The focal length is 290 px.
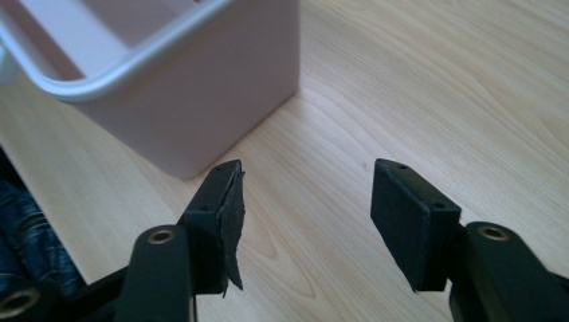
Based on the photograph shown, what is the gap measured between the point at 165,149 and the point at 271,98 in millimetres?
95

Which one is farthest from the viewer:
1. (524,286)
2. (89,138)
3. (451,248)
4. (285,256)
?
(89,138)

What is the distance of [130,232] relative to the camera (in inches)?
9.19

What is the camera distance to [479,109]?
0.819ft

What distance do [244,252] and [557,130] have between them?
27.1 centimetres

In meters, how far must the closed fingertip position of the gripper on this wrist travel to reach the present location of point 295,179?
0.13

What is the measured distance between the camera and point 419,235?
0.238ft

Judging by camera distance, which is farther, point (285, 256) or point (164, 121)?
point (285, 256)

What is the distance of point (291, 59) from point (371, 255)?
0.16m

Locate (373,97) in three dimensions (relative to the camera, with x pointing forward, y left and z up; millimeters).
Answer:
(263, -81, 57)

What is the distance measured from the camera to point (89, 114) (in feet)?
0.46

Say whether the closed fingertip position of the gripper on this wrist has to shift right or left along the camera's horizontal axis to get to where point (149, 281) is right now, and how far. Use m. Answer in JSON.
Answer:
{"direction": "left", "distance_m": 0.034}

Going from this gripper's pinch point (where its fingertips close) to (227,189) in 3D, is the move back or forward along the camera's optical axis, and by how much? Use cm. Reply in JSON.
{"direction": "back", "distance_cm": 2.7}

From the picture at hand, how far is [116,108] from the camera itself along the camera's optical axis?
141 millimetres

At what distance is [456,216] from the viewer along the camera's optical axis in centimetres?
6.9

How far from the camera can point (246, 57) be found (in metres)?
0.18

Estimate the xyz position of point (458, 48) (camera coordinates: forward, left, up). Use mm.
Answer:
(275, -166, 106)

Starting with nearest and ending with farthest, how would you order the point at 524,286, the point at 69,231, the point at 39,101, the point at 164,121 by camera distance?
1. the point at 524,286
2. the point at 164,121
3. the point at 69,231
4. the point at 39,101

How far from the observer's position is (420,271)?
7.4 cm

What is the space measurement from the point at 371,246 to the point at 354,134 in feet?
0.30

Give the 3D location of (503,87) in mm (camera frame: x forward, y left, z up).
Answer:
(256, -194, 64)

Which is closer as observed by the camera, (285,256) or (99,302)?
(99,302)

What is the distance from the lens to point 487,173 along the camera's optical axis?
9.00 inches

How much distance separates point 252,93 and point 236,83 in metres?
0.02

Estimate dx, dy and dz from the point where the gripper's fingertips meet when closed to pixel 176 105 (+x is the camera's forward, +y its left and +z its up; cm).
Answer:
(5.6, 7.1, 3.9)

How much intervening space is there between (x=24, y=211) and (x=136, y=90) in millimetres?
240

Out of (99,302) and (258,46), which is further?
(258,46)
